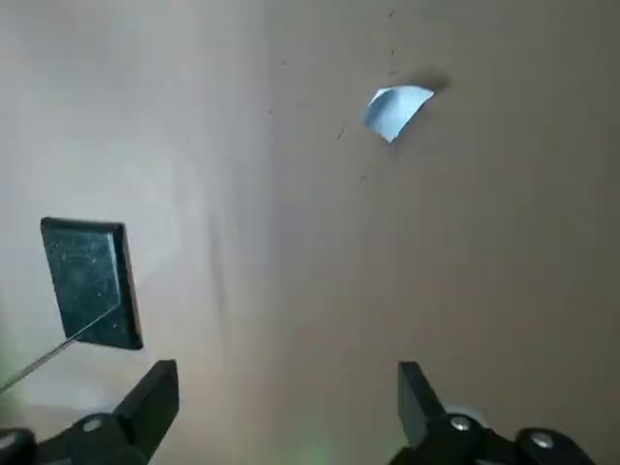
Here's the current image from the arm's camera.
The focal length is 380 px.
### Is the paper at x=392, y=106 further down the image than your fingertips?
No.

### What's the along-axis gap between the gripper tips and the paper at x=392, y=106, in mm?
Roughly 278 millimetres ahead of the tips.

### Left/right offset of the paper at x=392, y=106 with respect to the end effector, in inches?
It's 3.8 inches right.

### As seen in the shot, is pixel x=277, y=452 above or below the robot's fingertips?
In the shot, pixel x=277, y=452 is below the robot's fingertips.

